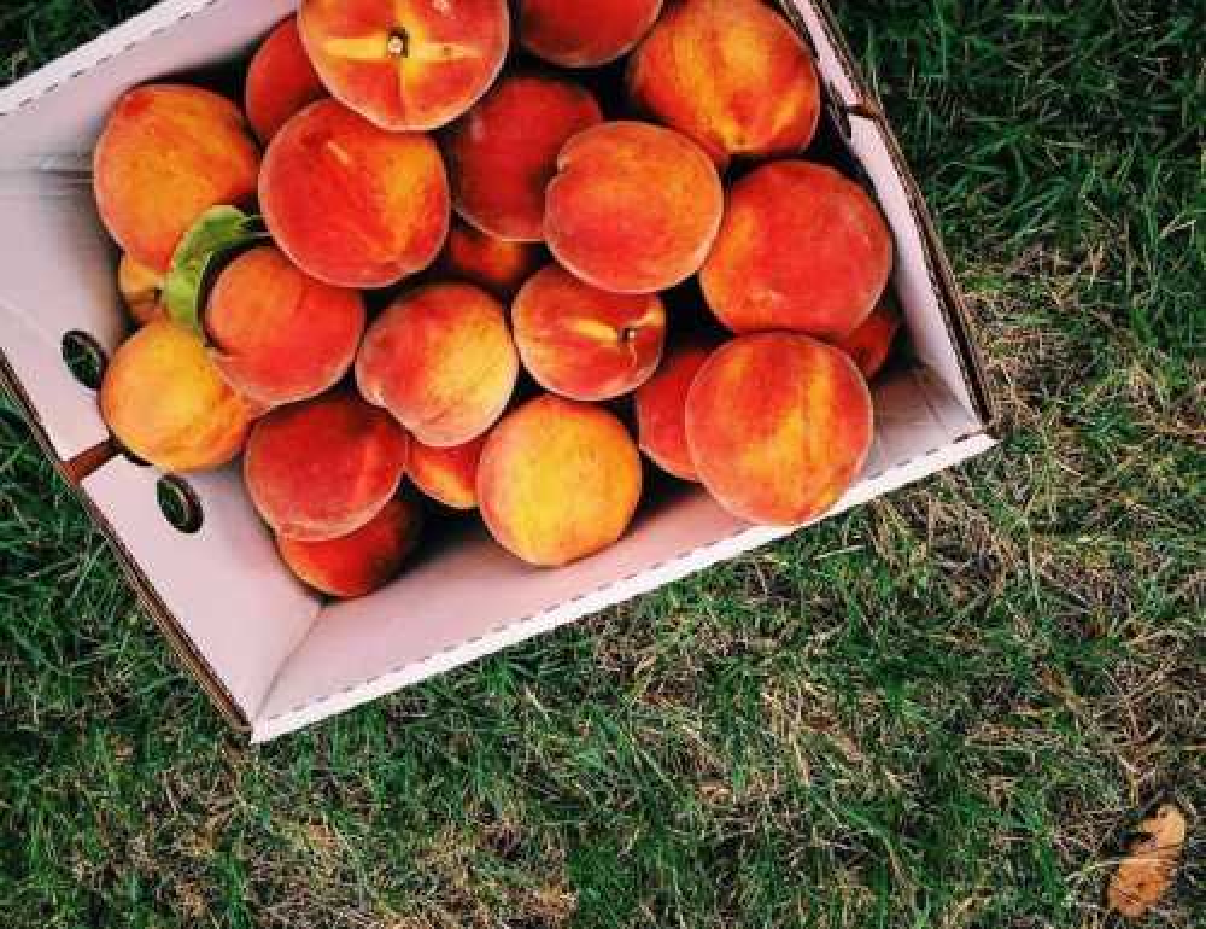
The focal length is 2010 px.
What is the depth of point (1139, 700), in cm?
99.5
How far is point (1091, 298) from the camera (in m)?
0.969
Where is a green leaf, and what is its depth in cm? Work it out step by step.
Location: (206, 259)
Edges: (170, 314), (237, 208)
Apparent size = sqrt((237 - 170)^2 + (314 - 208)^2) = 125 px
Actual size ≈ 5.0 cm
Distance = focal length * actual size / apparent size = 2010 * 5.0 / 125 = 80.4 cm
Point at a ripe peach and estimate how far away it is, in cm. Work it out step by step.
Location: (799, 254)
Edges: (703, 285), (886, 223)
Apparent size = sqrt((886 - 703)^2 + (285 - 223)^2) = 193 px
Actual size ≈ 7.4 cm
Distance = focal length * actual size / apparent size = 2010 * 7.4 / 193 = 77.1 cm
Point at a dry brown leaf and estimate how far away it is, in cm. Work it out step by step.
Location: (1149, 865)
Edges: (1122, 913), (1178, 809)
Apparent size = sqrt((1178 - 1122)^2 + (913 - 809)^2) = 118 px
Actual size ≈ 5.8 cm
Distance = focal length * actual size / apparent size = 2010 * 5.8 / 118 = 98.8 cm
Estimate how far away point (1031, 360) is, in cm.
97.8
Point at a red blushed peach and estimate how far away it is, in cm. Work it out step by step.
Location: (777, 428)
Edges: (773, 524), (785, 334)
Apparent size = sqrt((785 - 773)^2 + (524 - 334)^2) = 190 px
Actual size ≈ 7.2 cm
Distance = focal length * actual size / apparent size = 2010 * 7.2 / 190 = 76.2 cm
